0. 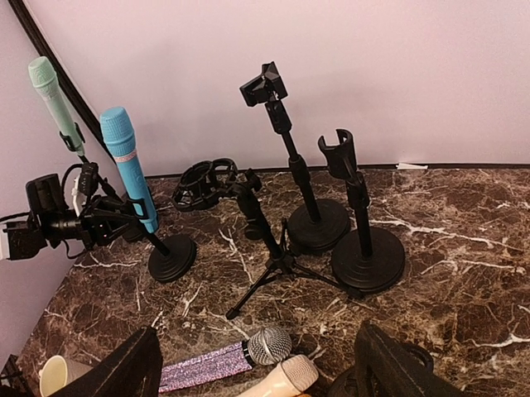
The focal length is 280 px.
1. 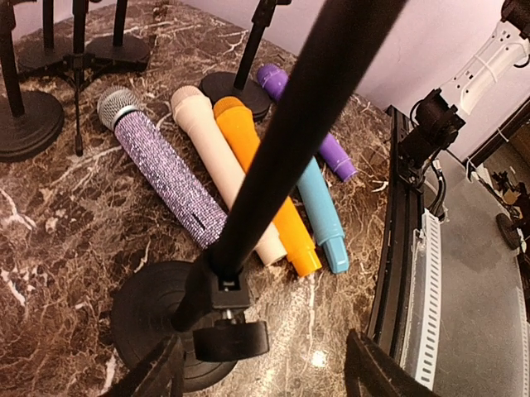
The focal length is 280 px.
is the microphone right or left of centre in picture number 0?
Left.
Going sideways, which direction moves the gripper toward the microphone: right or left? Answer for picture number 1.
Left.
